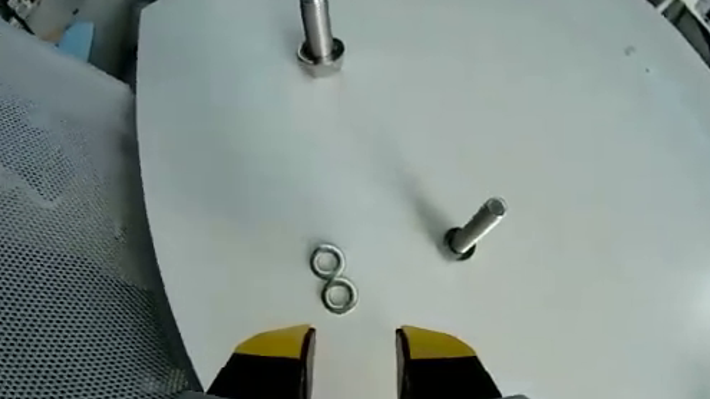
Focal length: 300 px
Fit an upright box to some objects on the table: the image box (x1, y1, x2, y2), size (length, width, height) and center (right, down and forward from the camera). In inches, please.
- silver metal bolt: [445, 198, 508, 260], [0.7, 0.4, 2.4], [2.2, 0.7, 5.3] in

